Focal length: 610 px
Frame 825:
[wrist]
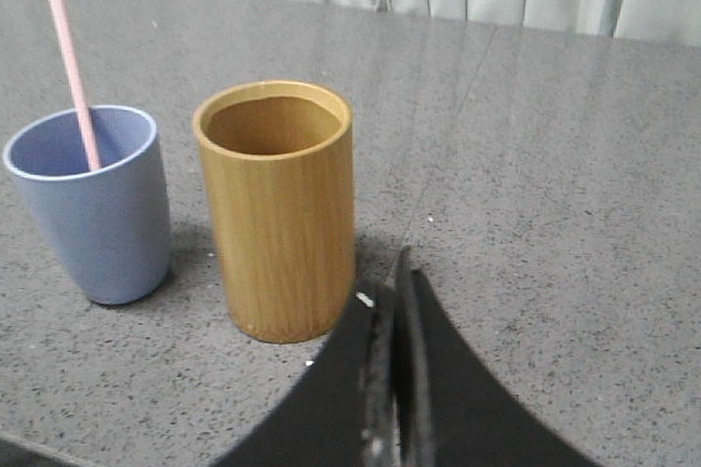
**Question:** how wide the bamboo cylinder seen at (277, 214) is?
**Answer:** 3.0 inches

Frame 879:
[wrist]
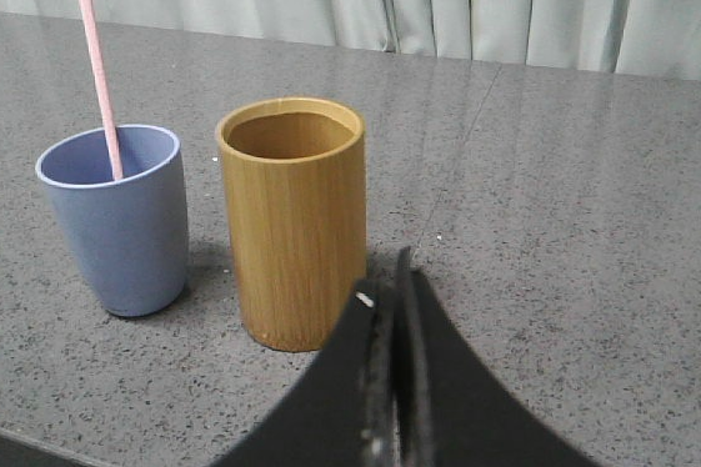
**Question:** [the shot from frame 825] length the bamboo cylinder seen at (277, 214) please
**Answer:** 6.0 inches

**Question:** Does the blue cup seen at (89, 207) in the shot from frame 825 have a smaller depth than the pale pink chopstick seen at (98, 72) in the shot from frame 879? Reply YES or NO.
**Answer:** YES

